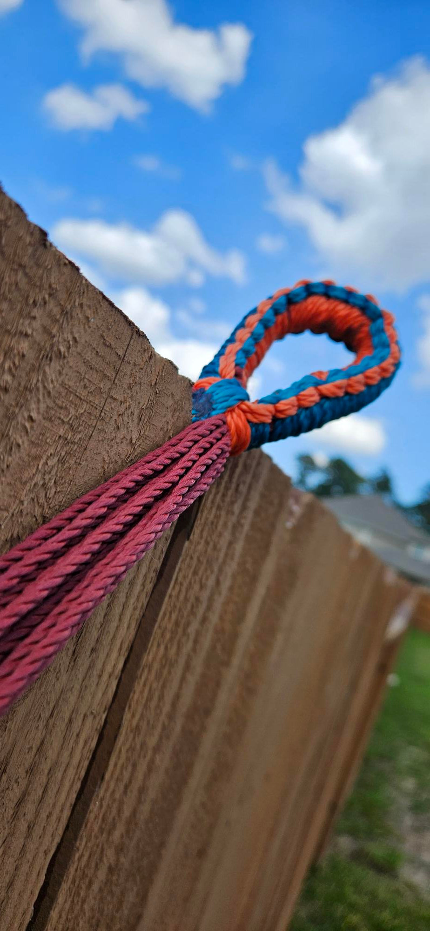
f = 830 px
Input: In this picture, how far from the camera is the orange and blue braided loop at (312, 387), in mm? Tell me briefly.
Output: It's roughly 265 millimeters from the lens.
Input: Before I do anything, I need to know how wide the orange and blue braided loop at (312, 387) is. Give it in mm. Tell me briefly.
Output: 45 millimeters or so.
